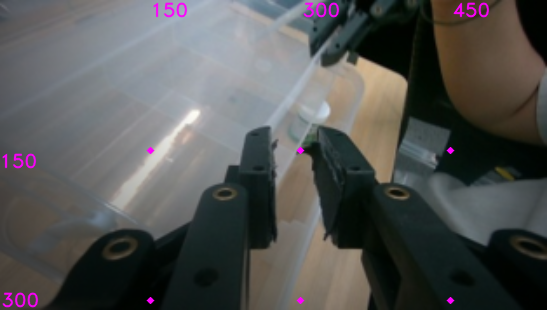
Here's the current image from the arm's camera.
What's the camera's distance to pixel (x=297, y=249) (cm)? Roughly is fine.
About 20 centimetres.
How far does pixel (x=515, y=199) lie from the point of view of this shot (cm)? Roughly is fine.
About 31 centimetres.
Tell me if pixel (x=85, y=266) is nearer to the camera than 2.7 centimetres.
No.
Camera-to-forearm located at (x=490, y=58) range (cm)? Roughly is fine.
About 29 centimetres.
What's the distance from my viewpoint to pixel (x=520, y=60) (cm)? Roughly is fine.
About 29 centimetres.
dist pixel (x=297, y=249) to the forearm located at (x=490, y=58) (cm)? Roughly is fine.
About 28 centimetres.
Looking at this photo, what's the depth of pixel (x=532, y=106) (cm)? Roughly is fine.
About 31 centimetres.
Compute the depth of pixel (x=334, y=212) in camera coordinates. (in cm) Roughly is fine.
About 8 centimetres.
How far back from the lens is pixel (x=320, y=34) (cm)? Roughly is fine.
About 19 centimetres.
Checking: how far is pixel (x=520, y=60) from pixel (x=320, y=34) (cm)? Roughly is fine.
About 24 centimetres.
